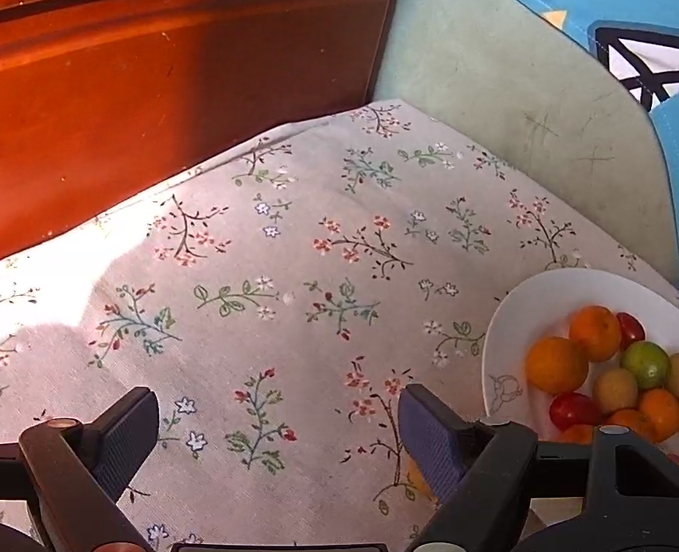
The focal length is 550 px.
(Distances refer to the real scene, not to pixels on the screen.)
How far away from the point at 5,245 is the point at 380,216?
0.233 metres

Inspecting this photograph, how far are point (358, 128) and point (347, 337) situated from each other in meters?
0.200

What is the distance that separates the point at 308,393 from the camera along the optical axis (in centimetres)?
25.7

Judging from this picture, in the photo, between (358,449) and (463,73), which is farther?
(463,73)

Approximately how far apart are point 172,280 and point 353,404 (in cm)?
11.7

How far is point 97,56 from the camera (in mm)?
248

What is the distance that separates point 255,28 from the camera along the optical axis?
1.053 feet

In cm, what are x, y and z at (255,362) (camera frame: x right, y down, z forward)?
(-4.1, 4.3, 26.3)

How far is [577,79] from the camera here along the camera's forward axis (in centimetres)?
35.9

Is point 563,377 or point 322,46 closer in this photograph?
point 563,377

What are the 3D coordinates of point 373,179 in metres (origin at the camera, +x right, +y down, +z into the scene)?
(0.024, -0.067, 0.381)

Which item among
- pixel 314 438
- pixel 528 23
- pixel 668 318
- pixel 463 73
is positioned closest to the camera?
pixel 314 438

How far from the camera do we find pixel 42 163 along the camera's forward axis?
0.262 m

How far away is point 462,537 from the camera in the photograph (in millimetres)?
65

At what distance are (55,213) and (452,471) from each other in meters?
0.271

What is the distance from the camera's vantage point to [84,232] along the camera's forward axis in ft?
0.954

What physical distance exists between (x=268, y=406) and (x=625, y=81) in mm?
317

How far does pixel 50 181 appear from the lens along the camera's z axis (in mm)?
273

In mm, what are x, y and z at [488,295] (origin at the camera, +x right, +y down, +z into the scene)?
(91, 12, 326)

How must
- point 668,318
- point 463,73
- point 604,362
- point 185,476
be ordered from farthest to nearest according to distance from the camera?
point 463,73 > point 668,318 > point 604,362 > point 185,476

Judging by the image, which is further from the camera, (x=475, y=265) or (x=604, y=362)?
(x=475, y=265)

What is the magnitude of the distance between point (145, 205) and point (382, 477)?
20.7 centimetres

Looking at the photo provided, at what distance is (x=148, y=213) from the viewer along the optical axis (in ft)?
1.020
